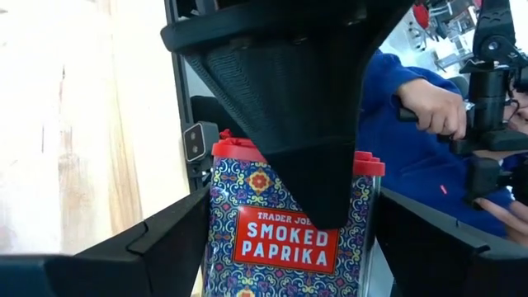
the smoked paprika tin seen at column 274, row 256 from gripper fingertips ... 1.0 in
